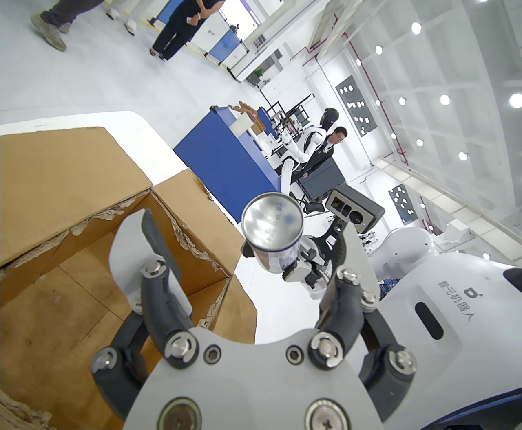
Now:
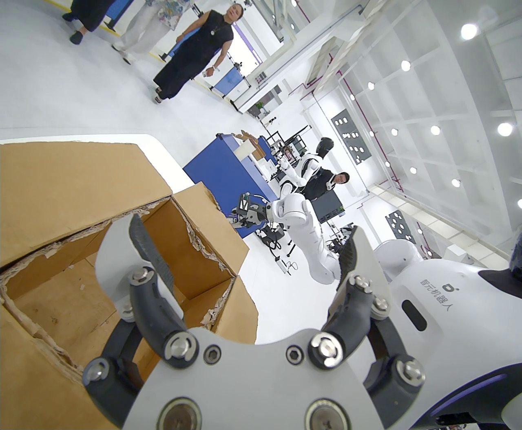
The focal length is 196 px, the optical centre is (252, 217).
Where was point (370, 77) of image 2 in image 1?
[378, 40]
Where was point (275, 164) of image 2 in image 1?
[276, 139]
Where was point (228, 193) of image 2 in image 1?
[225, 173]
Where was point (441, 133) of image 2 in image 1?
[451, 103]
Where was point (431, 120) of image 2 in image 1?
[441, 89]
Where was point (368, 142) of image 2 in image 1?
[374, 112]
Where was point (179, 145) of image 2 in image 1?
[171, 120]
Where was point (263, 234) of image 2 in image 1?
hidden
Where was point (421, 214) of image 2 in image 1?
[425, 189]
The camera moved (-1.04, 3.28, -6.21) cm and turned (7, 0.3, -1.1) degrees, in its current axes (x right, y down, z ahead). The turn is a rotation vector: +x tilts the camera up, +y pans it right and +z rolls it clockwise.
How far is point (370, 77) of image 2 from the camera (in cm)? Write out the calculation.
Match in image 1: (378, 40)
Lens distortion: too large to triangulate
Depth by eye: about 484.1 cm
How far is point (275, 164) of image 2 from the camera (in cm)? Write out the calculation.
Match in image 1: (276, 139)
Lens distortion: small
Without the rotation = (276, 139) rotated by (-7, -0.3, 1.1) degrees = (275, 166)
Shift in y = 166 - 164 = 2 px, too small to triangulate
Depth by eye: about 295.5 cm
